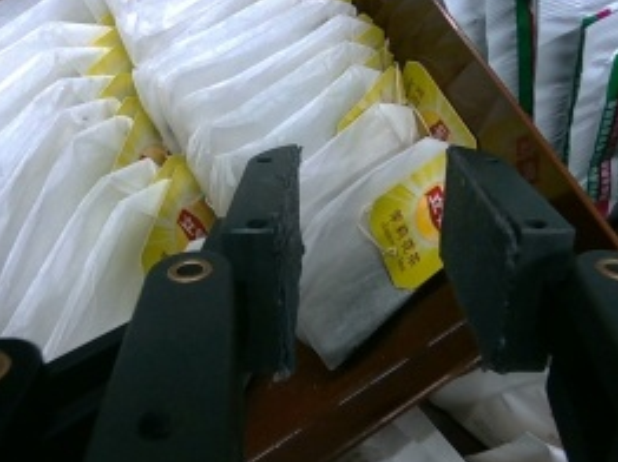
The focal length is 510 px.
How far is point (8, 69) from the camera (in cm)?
11.4
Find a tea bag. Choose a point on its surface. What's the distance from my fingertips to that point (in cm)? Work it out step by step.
Where the fingertips would meet: pixel (383, 214), depth: about 11.2 cm
Tea bag: pixel (27, 210), depth: about 10.6 cm
Forward = object depth - fingertip depth = 10.6 - 11.2 = -0.6 cm
Right of the fingertips: about -7.5 cm
Down from the fingertips: about -0.1 cm
Straight-line distance = sqrt(forward^2 + right^2 + down^2) = sqrt((-0.6)^2 + (-7.5)^2 + (-0.1)^2) = 7.5 cm
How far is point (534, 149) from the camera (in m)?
0.109
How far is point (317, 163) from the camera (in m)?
0.119
